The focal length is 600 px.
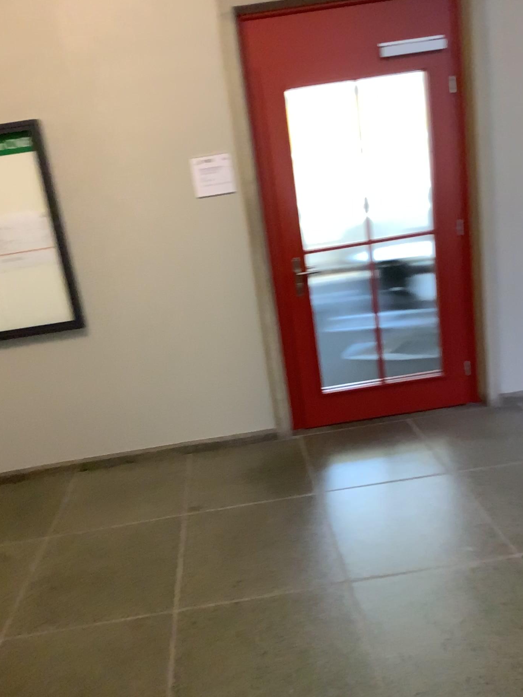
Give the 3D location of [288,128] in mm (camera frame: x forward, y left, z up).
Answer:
(3298, -148, 1210)

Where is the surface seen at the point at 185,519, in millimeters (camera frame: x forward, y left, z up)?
(2978, 372, -836)

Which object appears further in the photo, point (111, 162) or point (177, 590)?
point (111, 162)

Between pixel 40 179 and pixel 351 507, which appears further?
pixel 40 179

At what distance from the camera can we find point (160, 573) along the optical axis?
2589mm

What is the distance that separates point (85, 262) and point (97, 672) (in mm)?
2094

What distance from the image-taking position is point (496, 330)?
3641 mm

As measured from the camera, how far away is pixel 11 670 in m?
2.17

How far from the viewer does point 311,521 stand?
2814mm

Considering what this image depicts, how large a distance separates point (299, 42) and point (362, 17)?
0.36 metres

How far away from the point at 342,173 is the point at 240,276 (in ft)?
2.68

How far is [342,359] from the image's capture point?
12.1 feet

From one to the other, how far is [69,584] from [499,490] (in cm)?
198

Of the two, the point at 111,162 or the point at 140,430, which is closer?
the point at 111,162

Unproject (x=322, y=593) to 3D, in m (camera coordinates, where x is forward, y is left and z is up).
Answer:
(2.33, -0.23, -0.94)

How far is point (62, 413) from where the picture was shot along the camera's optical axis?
11.8ft

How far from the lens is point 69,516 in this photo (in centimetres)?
316

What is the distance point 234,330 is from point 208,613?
166cm

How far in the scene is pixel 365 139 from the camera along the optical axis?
335 centimetres

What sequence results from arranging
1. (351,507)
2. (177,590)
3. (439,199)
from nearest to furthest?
(177,590)
(351,507)
(439,199)

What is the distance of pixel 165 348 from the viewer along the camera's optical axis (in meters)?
3.53

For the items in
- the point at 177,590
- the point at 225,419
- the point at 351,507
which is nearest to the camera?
the point at 177,590

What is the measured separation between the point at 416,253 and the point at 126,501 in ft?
7.10
